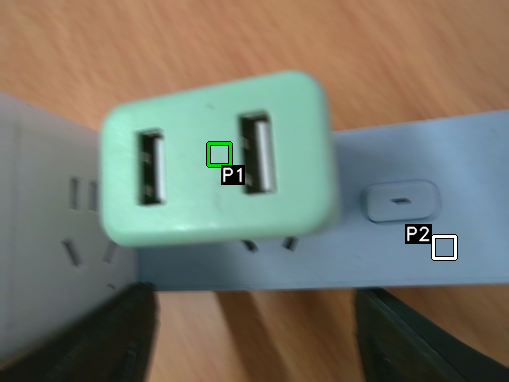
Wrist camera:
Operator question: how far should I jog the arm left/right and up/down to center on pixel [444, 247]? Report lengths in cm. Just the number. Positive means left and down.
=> [-4.7, -2.5]
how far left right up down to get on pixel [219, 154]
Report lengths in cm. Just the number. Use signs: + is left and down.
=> [+0.6, -5.5]
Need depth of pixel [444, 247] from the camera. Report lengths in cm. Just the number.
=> 7.7
